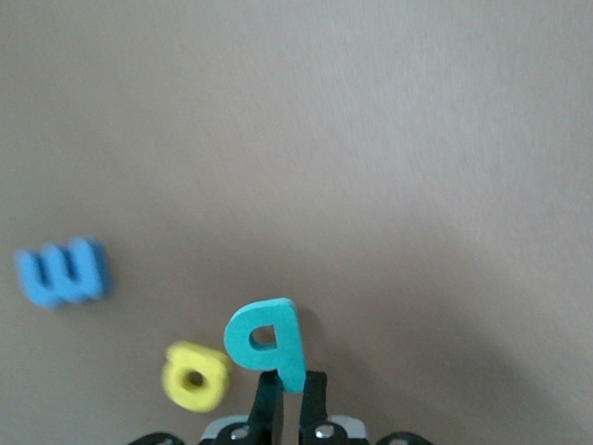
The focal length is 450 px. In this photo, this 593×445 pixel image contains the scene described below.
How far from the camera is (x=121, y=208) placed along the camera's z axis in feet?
0.636

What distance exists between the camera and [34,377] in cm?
20.8

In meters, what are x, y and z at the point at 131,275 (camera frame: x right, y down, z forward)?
(-0.071, 0.023, 0.195)

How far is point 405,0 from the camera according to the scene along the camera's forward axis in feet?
0.538

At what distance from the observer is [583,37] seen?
152 millimetres

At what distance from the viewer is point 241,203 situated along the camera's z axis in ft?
0.597

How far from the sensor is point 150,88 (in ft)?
0.616

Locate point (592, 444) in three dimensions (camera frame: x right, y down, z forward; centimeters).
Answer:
(11.0, 8.3, 15.7)

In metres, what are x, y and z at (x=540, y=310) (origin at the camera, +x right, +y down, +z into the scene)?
(0.091, 0.033, 0.159)

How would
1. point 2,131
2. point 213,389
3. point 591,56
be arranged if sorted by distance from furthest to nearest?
point 2,131 > point 213,389 > point 591,56

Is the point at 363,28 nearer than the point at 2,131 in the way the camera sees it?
Yes

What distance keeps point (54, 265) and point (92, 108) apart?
6.9cm

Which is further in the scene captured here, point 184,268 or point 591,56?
point 184,268

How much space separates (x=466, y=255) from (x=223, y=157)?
10.3 centimetres

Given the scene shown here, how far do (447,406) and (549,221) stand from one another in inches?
3.16

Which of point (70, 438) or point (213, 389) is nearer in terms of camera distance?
point (213, 389)

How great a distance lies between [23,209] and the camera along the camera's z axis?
20.4 cm

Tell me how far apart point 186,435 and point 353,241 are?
0.368 feet

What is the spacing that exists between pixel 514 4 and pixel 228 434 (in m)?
0.170

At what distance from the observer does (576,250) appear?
0.156 m

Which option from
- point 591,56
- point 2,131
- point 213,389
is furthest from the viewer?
point 2,131

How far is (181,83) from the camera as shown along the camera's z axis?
185 mm
